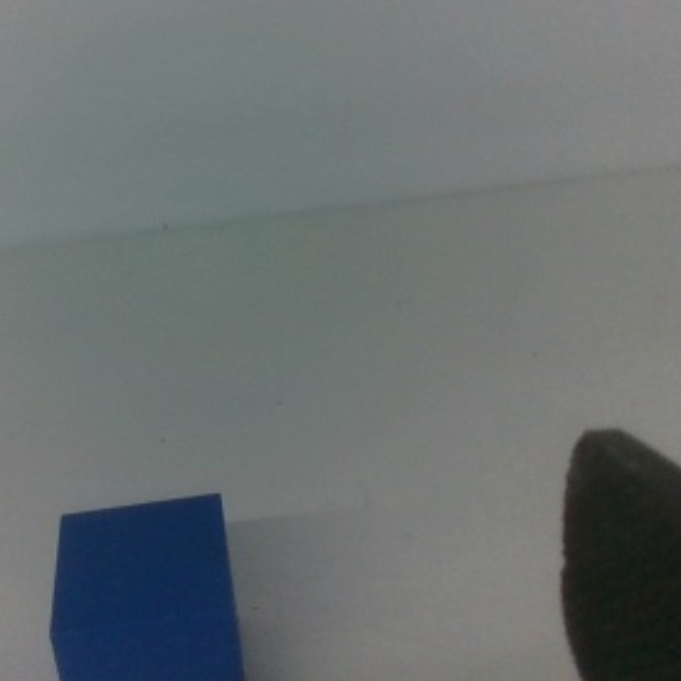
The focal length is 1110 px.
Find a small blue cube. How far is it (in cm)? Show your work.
Position in the image: (146, 605)
Edge pixels: (52, 609), (230, 586)
Size in the image = √((230 − 52)² + (609 − 586)²) = 179 px
True size ≈ 5.0 cm
Distance from the camera = focal length × true size / size in the image = 1110 × 5.0 / 179 = 31.0 cm
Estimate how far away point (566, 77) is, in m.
0.611
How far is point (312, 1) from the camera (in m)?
0.589
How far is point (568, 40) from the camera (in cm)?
60.1
